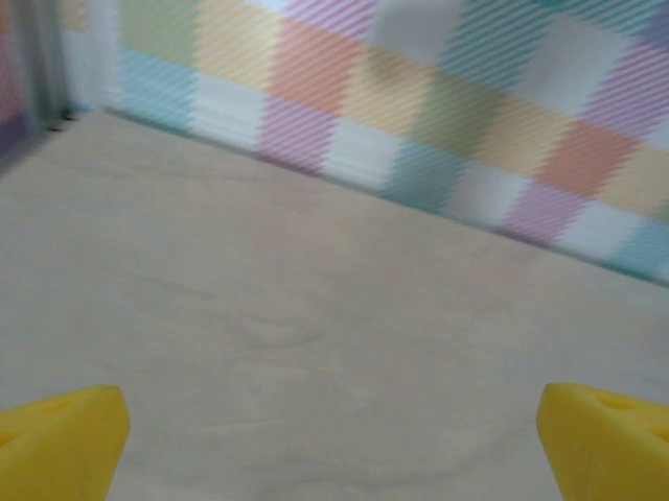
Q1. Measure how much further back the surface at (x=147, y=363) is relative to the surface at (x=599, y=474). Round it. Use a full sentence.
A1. Measured from the camera, the surface at (x=147, y=363) sits behind the surface at (x=599, y=474) by 22 centimetres.

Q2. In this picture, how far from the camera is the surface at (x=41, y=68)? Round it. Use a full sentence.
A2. The scene depth at the surface at (x=41, y=68) is 47 centimetres.

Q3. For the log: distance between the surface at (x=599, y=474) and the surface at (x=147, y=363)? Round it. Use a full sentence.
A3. The estimated distance from the surface at (x=147, y=363) to the surface at (x=599, y=474) is 29 centimetres.

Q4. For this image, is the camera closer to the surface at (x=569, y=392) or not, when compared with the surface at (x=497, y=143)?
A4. yes

